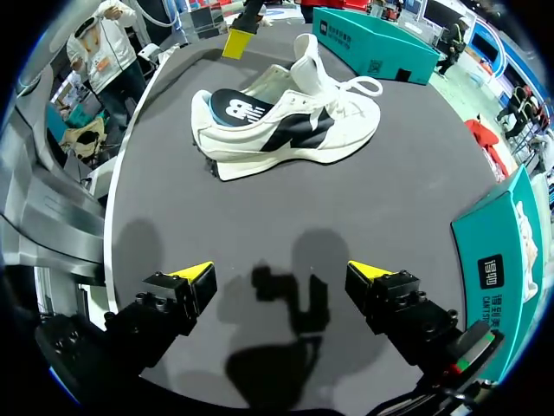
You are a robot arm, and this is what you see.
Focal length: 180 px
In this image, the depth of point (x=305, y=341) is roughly 17.5 cm.
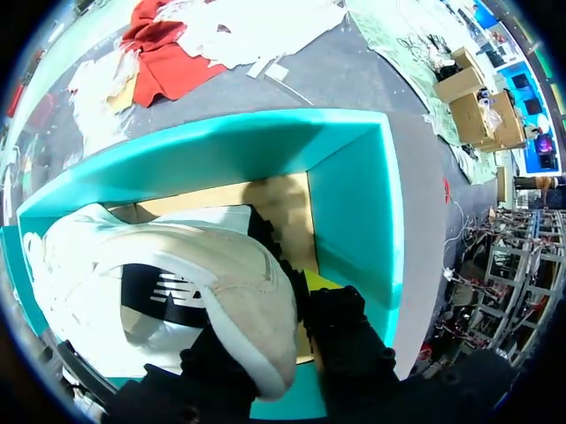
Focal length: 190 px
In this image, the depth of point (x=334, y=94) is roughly 102.5 cm.
